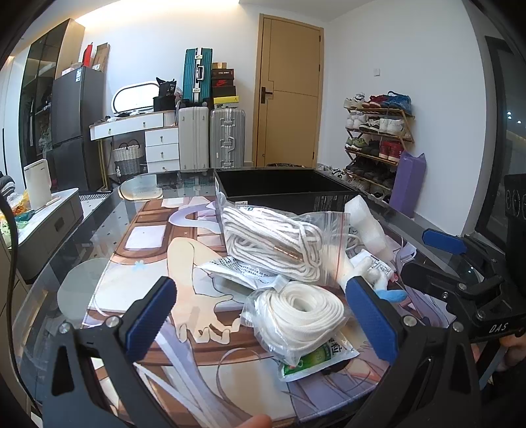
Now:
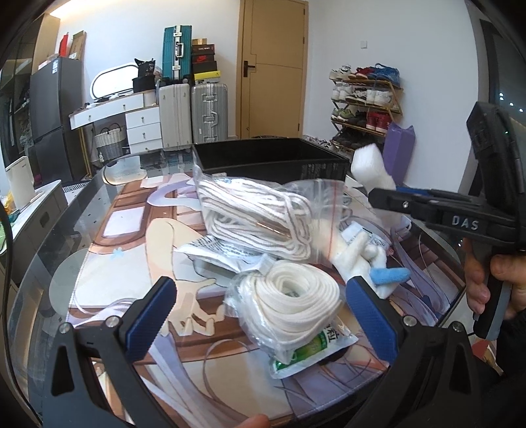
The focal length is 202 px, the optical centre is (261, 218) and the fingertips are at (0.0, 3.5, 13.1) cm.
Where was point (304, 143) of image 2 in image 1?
[318, 174]
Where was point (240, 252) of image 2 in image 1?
[256, 273]
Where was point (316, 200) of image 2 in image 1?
[326, 230]
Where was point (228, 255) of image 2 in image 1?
[245, 275]
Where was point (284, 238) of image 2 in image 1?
[297, 261]
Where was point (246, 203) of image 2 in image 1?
[265, 230]
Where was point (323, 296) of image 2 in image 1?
[329, 312]
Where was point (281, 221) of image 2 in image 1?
[295, 246]
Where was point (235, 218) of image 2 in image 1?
[255, 242]
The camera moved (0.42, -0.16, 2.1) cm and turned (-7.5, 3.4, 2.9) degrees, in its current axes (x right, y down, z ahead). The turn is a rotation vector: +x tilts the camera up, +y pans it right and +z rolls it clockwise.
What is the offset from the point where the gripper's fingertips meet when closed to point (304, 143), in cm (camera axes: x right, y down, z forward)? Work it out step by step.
Same point in image 1: (318, 174)
Lens distortion: small
Without the rotation = (318, 174) rotated by (7.5, -3.4, -2.9) degrees = (304, 144)
Shift in y = 144 - 143 = 1 px, too small to triangulate
Depth by eye ~ 30.5 cm
Right of the camera ~ 7.0 cm
Down from the camera ~ -12.2 cm
Offset = (right, down, depth) - fingertips = (7.0, -12.2, 30.5) - (0.0, 3.5, 13.1) = (7.0, -15.7, 17.4) cm
Is that point where the fingertips would close? no
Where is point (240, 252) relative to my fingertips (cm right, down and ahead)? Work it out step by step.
Same point in image 1: (256, 273)
Lens distortion: small
Without the rotation = (256, 273) rotated by (7.5, -3.4, -2.9) degrees = (246, 246)
Shift in x = 246 - 240 = 6 px, too small to triangulate
Depth by eye ~ 16.7 cm
Right of the camera = (x - centre x) * depth / focal length = (240 - 261) * 16.7 / 202 = -1.7 cm
Down from the camera = (y - centre y) * depth / focal length = (252 - 218) * 16.7 / 202 = 2.8 cm
Offset = (right, down, depth) - fingertips = (-1.7, 2.8, 16.7) - (0.0, 3.5, 13.1) = (-1.7, -0.7, 3.6) cm
Is that point where the fingertips would close? no
